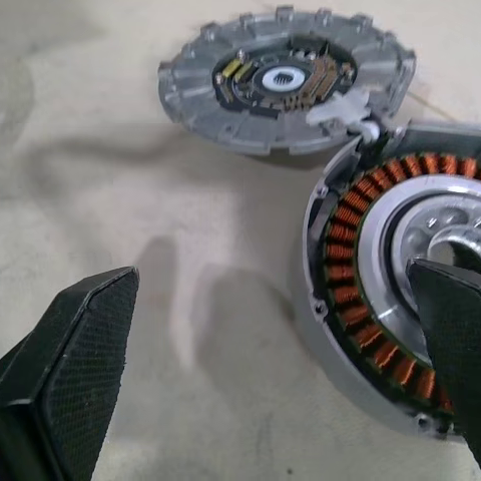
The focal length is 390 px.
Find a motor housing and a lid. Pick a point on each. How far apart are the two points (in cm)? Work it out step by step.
Motor housing: pixel (376, 263), depth ~ 11.6 cm
Lid: pixel (284, 81), depth ~ 16.5 cm
Offset in the image plane ~ 7.7 cm
Depth offset = 16.5 - 11.6 = 4.9 cm
Total distance = sqrt(offset in the image plane**2 + depth offset**2) = sqrt(7.7**2 + 4.9**2) = 9.1 cm
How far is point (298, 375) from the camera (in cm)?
11.9
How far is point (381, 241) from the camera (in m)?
0.116
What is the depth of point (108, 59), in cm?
19.1
